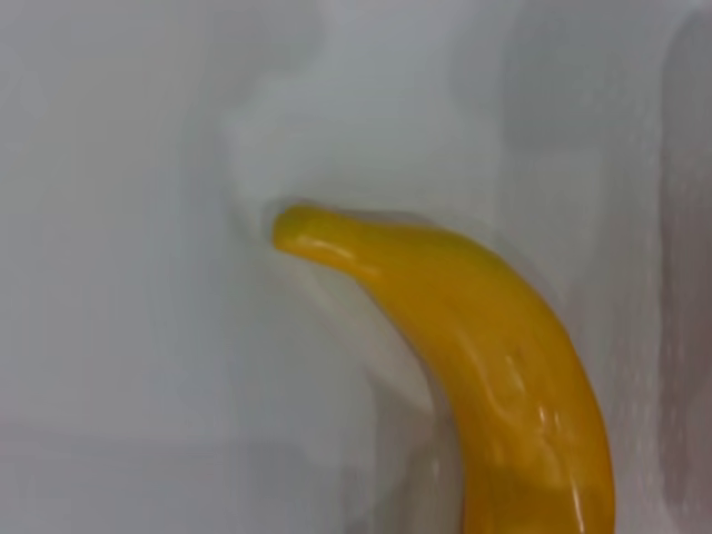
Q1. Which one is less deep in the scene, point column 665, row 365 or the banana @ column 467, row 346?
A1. The banana @ column 467, row 346.

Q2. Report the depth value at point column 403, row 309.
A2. 17.7 cm.

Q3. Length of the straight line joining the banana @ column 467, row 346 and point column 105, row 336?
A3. 9.2 cm.

